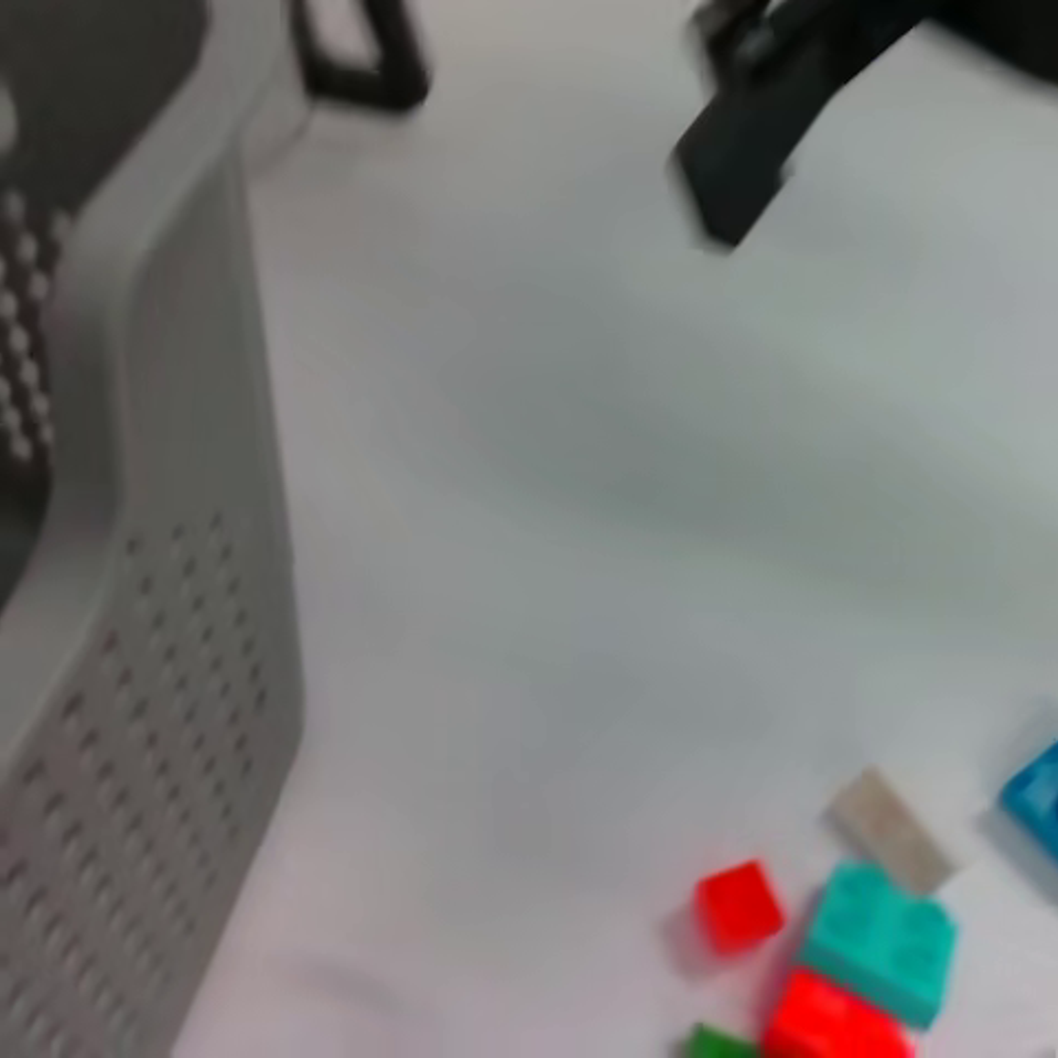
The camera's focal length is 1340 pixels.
How wide does the teal block @ x=882, y=942 measure?

30 mm.

Please estimate how far the red block @ x=739, y=913 lies from the teal block @ x=882, y=942.

32 mm.

To pick up the red block @ x=739, y=913, how wide is it across?

17 mm.

I want to know how far the red block @ x=739, y=913 is from the camera.

300 mm.

